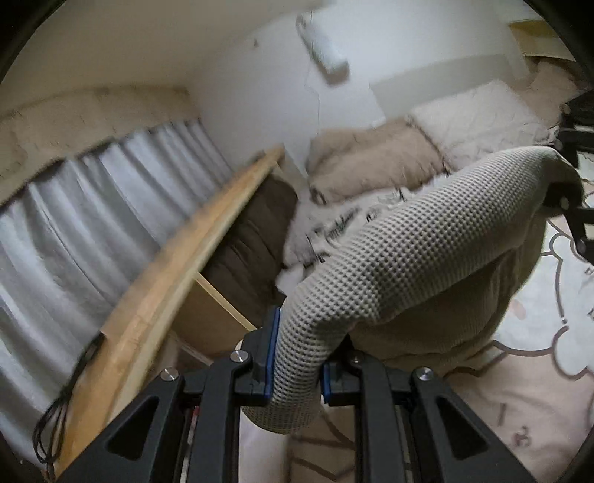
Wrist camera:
Can you tell me which is farther away, point 214,294 or the brown cushion at pixel 252,237? It may not be in the frame, in which case answer "none".
The brown cushion at pixel 252,237.

Given the wooden bed rail at pixel 178,260 and point 359,305, return the one closer to the camera. It may not be in the frame, in which case answer "none".
Point 359,305.

Locate a beige waffle-knit garment and estimate the distance from the camera (cm). It may not be in the frame, in which case answer "none".
415,253, 6.5 cm

Give a pixel on a tan pillow, and its distance along the optical axis in cm. It may not be in the frame, in which case answer "none".
375,159, 68.5 cm

Please report the distance between the lens and point 326,379.
7.0 cm.

